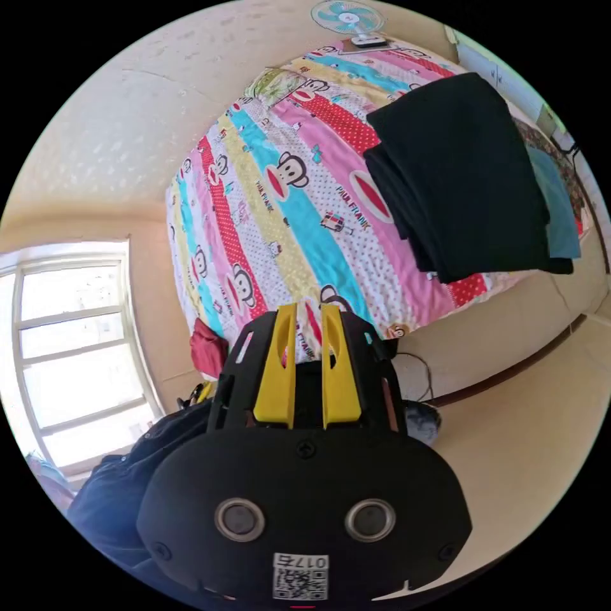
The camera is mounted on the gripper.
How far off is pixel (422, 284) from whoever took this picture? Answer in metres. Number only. 0.405
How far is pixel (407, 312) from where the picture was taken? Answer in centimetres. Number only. 43.7
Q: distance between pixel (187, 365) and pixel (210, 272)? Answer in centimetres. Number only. 105.0
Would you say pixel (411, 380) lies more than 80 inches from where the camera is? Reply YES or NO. NO
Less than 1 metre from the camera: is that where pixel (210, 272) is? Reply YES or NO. YES
